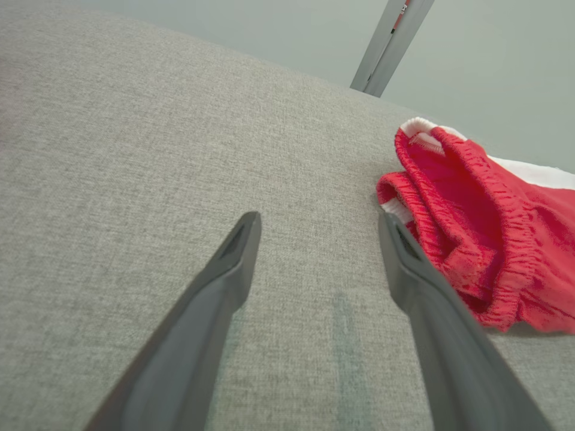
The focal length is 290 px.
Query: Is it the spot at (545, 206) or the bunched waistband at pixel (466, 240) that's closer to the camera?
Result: the bunched waistband at pixel (466, 240)
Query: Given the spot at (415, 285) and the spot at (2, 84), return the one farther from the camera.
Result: the spot at (2, 84)
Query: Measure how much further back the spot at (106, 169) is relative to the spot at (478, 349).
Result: roughly 8.5 cm
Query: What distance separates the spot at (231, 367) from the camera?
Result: roughly 10.6 cm
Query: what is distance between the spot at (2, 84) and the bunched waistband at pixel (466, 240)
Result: roughly 25.8 cm
